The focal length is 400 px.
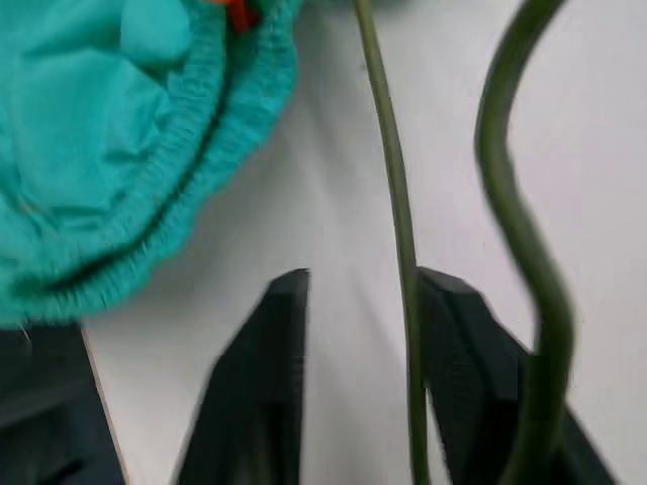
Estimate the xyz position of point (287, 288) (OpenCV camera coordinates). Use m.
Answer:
(-0.007, 0.009, 0.082)

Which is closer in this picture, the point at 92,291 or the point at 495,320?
the point at 495,320

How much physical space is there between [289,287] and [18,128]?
9.8 cm

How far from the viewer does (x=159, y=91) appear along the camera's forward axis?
0.387 feet

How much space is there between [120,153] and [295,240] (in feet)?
0.23

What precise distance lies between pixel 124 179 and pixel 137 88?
0.03 m

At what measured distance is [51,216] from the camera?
113mm

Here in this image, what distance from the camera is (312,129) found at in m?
0.17

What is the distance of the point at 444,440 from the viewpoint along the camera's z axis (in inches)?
3.01

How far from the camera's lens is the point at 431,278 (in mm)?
87

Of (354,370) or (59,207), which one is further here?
(354,370)

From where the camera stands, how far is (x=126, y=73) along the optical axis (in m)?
0.12

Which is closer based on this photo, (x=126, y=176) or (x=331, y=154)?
(x=126, y=176)

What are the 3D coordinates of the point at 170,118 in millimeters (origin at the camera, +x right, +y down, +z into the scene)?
(-43, -36, 115)

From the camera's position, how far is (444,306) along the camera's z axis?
76 millimetres

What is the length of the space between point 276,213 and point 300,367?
0.302ft

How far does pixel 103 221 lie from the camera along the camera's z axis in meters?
0.11

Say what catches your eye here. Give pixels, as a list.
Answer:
- wire (400, 202)
